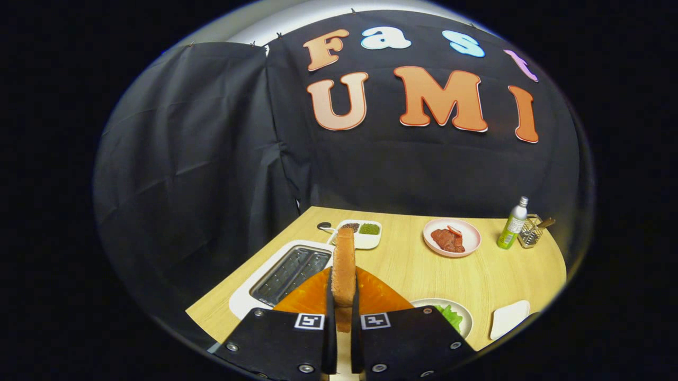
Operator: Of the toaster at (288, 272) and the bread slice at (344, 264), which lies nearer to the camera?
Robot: bread slice
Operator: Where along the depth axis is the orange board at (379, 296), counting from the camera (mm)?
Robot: 91
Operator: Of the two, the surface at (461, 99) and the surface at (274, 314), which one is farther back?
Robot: surface at (461, 99)
